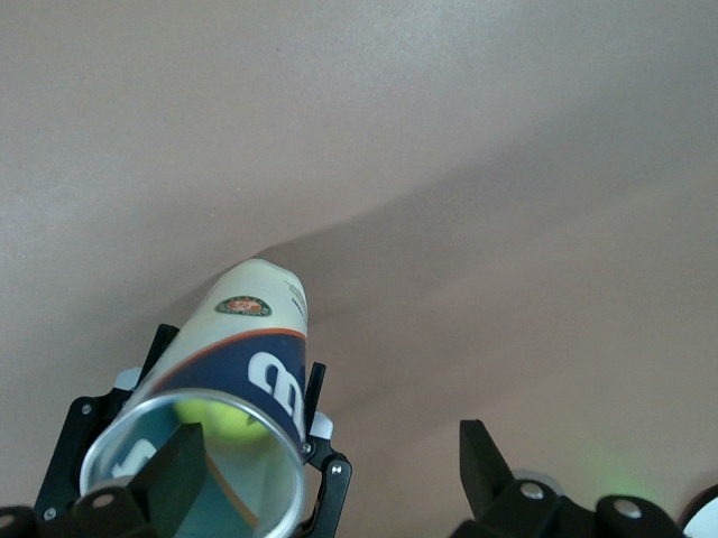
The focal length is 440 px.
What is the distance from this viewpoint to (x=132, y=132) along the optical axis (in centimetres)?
29.8

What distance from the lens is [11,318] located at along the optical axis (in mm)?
327

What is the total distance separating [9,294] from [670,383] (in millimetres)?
593

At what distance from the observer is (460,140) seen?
0.330m

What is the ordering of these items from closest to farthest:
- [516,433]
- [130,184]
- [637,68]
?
[130,184]
[637,68]
[516,433]

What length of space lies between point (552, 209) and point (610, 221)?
0.186 feet

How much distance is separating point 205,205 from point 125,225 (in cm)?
6.1

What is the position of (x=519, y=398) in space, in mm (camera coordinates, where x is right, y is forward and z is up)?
(152, 414, -122)

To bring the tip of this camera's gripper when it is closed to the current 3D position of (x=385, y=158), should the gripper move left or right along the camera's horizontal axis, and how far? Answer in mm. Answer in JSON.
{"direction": "right", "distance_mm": 29}

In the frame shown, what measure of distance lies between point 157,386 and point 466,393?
308mm

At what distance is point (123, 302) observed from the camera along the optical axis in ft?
1.096

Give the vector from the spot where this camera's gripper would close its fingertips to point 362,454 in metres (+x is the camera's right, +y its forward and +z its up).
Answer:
(0.012, 0.246, -0.114)

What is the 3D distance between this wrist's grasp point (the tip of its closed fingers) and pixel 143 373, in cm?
11.1

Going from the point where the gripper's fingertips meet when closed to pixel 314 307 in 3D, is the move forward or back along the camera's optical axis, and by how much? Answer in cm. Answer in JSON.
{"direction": "forward", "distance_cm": 19.3}

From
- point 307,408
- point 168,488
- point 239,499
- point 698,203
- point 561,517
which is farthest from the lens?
point 698,203

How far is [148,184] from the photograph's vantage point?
12.21 inches

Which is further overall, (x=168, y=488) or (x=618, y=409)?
(x=618, y=409)

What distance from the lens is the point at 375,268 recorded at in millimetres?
353

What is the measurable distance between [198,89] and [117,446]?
0.772 feet

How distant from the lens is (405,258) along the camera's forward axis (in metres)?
0.354

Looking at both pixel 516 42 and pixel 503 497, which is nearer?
pixel 503 497

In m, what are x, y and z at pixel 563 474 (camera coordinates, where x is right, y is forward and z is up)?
(0.213, 0.454, -0.215)

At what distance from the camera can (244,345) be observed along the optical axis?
189mm

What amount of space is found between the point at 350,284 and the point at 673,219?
0.943 feet

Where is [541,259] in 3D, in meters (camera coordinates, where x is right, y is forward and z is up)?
(0.154, 0.370, 0.010)

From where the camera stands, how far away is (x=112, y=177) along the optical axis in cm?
30.5

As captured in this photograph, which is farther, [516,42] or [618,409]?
[618,409]
